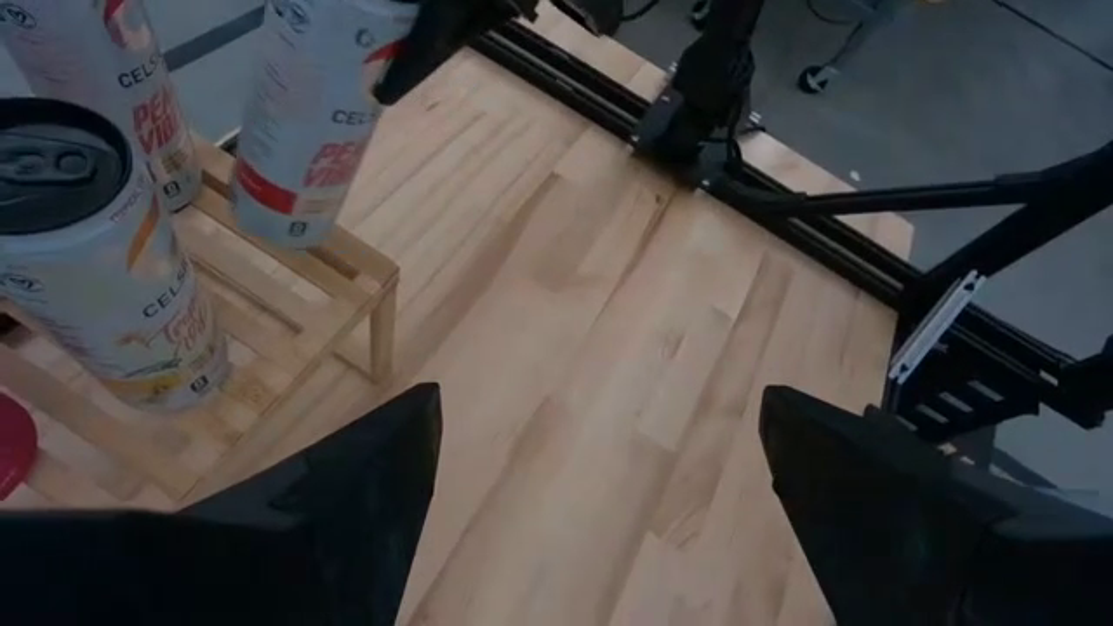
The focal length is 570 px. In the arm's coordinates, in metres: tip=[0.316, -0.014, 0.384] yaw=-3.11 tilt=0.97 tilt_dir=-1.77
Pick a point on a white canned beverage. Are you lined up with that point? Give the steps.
White canned beverage: pixel (98, 275)
Where the gripper would land if lowered vertically: (411, 620)
Gap right in the image ≈ -0.142 m
Gap up in the image ≈ 0.071 m
Image right, in the arm's axes = (cos(yaw), sin(yaw)) = (cos(-3.11), sin(-3.11)) = (-1.000, -0.032)
Image up, in the arm's axes = (-sin(yaw), cos(yaw)) = (0.032, -1.000)
Move = gap right × image right + gap up × image up = -0.142 × (-1.000, -0.032) + 0.071 × (0.032, -1.000) = (0.144, -0.066) m
Target = tip + move = (0.316, -0.014) + (0.144, -0.066) = (0.460, -0.080) m
Length of the move = √(0.144² + (-0.066)²) = 0.158 m
Lined up (within 0.02 m)? 0.158 ≥ 0.02, so no
